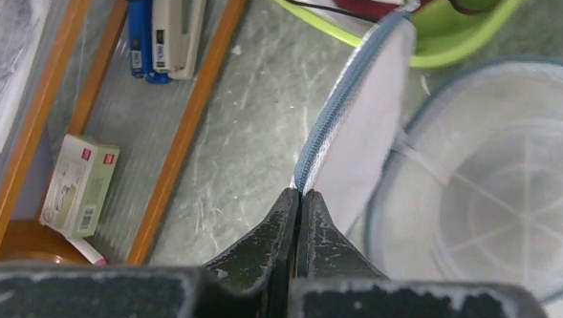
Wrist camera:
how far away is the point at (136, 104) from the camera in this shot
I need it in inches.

about 20.7 in

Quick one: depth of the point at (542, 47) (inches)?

about 12.9 in

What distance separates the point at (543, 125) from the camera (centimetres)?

about 24.9 cm

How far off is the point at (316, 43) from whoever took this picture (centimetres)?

about 42.8 cm

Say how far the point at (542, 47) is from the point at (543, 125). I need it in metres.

about 0.119 m

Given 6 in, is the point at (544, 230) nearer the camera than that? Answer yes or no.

no

